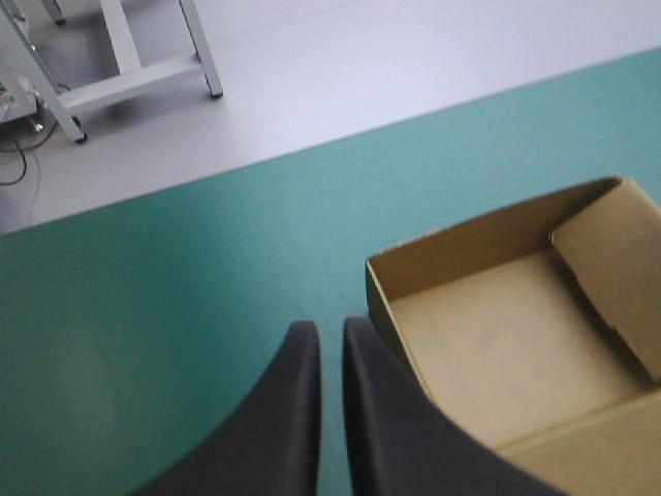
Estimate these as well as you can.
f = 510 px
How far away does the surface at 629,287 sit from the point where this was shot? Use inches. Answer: 19.2 inches
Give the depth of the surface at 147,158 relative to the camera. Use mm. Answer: 1775 millimetres
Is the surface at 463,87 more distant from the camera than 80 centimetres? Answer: yes
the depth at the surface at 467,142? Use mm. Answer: 721 millimetres
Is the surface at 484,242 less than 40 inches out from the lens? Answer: yes
